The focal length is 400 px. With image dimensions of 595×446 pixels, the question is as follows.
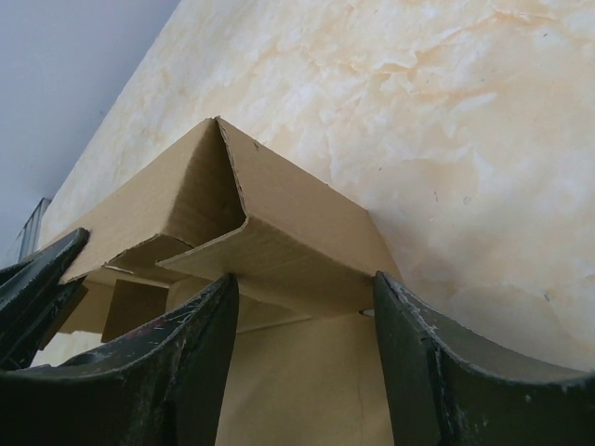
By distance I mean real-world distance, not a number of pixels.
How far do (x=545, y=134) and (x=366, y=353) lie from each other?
0.368 feet

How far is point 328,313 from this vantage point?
0.570 feet

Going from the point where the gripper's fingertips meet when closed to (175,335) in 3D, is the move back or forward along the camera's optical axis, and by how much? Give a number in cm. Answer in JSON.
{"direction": "back", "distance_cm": 6.2}

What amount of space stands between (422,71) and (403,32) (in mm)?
37

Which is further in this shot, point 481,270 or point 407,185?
point 407,185

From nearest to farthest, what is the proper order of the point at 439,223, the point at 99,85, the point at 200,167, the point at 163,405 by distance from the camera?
the point at 163,405 < the point at 200,167 < the point at 439,223 < the point at 99,85

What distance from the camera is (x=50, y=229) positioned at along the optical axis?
66.1 cm

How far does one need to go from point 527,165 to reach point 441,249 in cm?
4.6

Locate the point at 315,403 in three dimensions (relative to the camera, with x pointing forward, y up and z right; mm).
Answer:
(178, -81, 8)

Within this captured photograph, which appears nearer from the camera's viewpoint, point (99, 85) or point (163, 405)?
point (163, 405)

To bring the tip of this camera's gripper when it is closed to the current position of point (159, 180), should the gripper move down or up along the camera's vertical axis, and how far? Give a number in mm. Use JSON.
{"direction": "up", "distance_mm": 36}

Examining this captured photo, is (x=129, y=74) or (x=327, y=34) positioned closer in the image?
(x=327, y=34)

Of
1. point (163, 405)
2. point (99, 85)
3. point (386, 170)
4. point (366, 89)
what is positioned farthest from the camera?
point (99, 85)

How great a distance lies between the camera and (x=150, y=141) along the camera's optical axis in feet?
1.538

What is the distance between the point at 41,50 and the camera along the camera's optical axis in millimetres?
630

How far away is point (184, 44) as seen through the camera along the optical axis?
51.6cm

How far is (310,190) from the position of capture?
0.158 metres

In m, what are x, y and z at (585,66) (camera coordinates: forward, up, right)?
(0.146, 0.059, 0.109)

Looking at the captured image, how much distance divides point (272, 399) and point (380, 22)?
0.224 meters

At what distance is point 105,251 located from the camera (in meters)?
0.148

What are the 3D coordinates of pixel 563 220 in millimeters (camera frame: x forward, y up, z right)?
(132, 1, 91)

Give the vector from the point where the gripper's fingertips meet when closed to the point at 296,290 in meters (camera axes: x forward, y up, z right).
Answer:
(0.004, -0.004, -0.004)

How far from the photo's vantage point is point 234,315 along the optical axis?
140 millimetres

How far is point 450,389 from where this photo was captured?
68 millimetres

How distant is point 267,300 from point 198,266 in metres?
0.039

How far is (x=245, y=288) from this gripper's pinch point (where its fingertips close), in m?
0.023

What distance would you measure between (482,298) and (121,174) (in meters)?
0.462
